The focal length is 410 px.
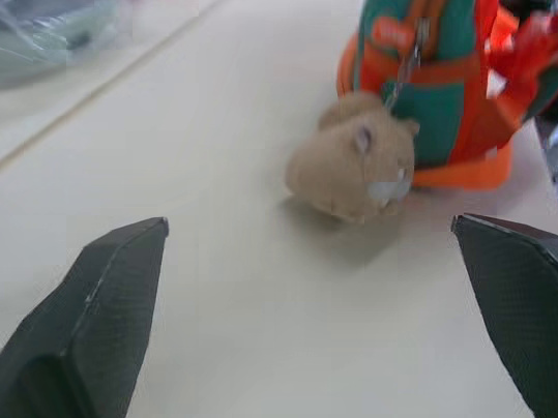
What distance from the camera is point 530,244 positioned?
0.074 metres

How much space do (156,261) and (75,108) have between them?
280 mm

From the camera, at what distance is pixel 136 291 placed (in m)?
0.078

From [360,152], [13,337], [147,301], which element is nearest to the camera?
[13,337]

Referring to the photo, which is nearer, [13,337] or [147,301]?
[13,337]

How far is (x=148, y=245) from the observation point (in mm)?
86

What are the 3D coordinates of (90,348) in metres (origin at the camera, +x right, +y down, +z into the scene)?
(-0.028, 0.021, 0.060)

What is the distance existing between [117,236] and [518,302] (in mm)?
78

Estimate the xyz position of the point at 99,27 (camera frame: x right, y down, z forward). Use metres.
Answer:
(-0.158, -0.161, 0.349)

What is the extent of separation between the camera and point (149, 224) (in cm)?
9.3

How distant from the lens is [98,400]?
0.062 meters

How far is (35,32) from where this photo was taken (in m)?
0.310

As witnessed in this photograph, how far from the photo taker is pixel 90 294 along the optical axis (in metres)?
0.062

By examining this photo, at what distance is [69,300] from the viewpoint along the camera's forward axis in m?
0.062

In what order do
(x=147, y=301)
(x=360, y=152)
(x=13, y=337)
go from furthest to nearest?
(x=360, y=152) → (x=147, y=301) → (x=13, y=337)

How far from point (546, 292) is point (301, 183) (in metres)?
0.183

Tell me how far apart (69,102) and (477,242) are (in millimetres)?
328

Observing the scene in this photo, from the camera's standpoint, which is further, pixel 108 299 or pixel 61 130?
pixel 61 130

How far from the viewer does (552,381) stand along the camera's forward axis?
0.069 metres

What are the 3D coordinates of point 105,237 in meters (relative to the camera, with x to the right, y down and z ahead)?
(-0.035, 0.006, 0.081)

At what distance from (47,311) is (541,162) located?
1.440ft

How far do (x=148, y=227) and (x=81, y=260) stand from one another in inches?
0.78

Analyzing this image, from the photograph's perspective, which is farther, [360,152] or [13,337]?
[360,152]
